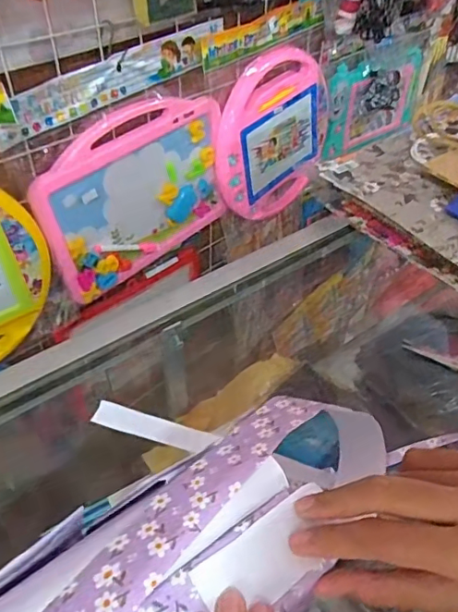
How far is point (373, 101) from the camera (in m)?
1.053
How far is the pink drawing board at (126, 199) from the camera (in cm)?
73.1
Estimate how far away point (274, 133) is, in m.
0.865
